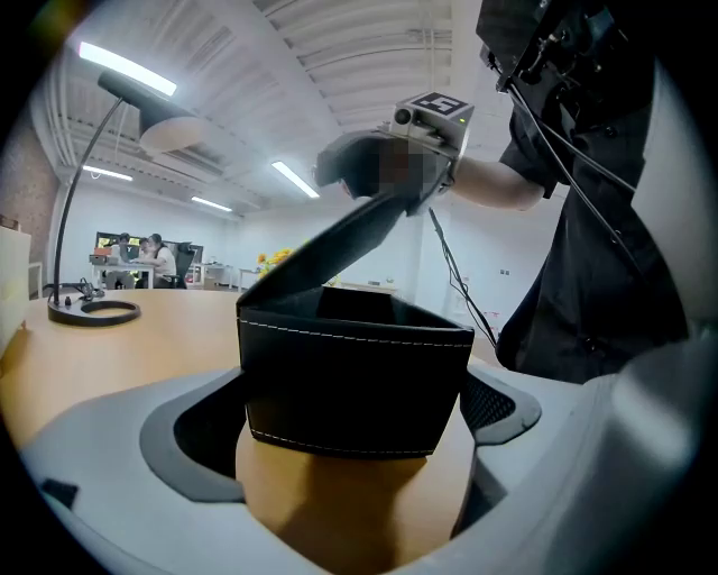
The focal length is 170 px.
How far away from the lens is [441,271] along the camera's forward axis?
8.601 feet

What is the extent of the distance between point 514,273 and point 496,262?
1.345ft

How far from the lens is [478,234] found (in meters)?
2.52

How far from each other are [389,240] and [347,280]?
1.12 meters

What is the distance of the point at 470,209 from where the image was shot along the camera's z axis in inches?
100.24

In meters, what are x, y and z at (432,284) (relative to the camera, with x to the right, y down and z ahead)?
(1.201, 0.009, 2.673)

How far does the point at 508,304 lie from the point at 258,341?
3.56 meters

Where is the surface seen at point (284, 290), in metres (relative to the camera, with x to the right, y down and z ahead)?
(-0.036, 0.003, 0.077)

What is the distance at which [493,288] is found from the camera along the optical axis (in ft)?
8.09

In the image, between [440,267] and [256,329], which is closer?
[256,329]

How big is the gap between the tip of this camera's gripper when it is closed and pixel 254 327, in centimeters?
8.1

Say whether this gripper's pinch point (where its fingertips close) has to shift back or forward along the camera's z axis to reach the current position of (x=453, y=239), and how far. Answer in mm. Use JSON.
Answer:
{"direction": "forward", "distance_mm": 2552}

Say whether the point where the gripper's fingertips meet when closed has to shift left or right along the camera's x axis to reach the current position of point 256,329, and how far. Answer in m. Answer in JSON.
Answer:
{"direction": "left", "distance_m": 0.045}

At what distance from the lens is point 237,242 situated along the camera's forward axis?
4.04 meters

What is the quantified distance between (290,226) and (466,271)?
12.323ft

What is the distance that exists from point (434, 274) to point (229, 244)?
5.25 meters

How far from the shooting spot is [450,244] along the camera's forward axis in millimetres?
2673

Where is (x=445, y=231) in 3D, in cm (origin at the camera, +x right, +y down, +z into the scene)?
(145.7, -88.3, 262.5)

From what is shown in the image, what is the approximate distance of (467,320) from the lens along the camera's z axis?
252.1 centimetres

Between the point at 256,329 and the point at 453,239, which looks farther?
the point at 453,239

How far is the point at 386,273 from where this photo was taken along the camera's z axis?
10.250 feet

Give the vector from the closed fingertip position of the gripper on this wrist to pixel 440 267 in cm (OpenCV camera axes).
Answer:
(131.2, -32.0, 250.9)

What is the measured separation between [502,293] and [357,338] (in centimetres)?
340.5

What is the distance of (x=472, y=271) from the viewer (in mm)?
2563
